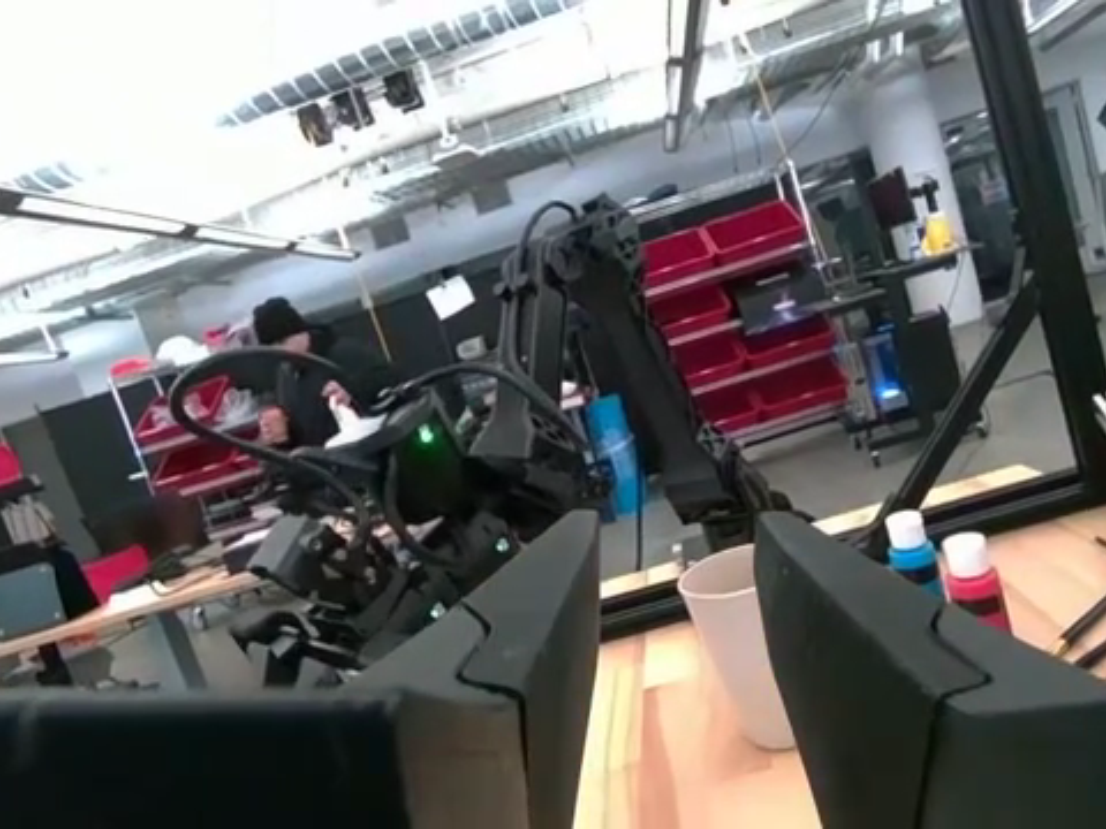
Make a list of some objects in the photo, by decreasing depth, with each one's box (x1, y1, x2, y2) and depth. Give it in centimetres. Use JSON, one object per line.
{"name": "red storage bin", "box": [650, 286, 733, 339], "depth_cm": 454.9}
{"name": "red storage bin", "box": [703, 200, 806, 265], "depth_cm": 454.8}
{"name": "red storage bin", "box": [643, 228, 717, 288], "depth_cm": 454.2}
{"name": "red storage bin", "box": [751, 357, 848, 421], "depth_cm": 451.9}
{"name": "red storage bin", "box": [673, 334, 744, 391], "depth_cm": 451.9}
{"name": "red storage bin", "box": [744, 318, 834, 368], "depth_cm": 448.0}
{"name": "computer monitor", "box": [866, 168, 917, 230], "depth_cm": 429.7}
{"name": "white round lid", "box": [885, 511, 926, 550], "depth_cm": 56.5}
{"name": "white round lid", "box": [942, 532, 991, 578], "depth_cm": 49.2}
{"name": "red paint bottle", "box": [942, 532, 1012, 633], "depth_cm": 49.0}

